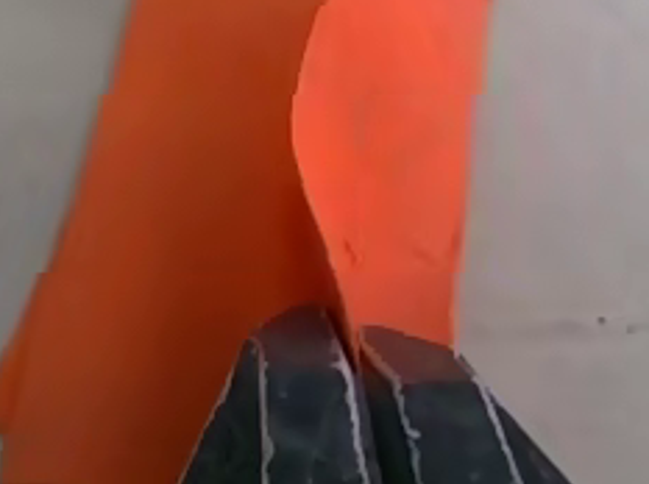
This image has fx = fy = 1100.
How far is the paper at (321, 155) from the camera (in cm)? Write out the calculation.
True size ≈ 3.9 cm
Edges: (112, 81), (464, 206)
Size in the image = √((464 - 112)² + (206 - 81)²) = 374 px
Depth = focal length · true size / size in the image = 1100 · 3.9 / 374 = 11.5 cm
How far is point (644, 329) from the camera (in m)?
0.113
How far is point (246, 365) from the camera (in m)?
0.087
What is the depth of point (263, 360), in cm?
8.7
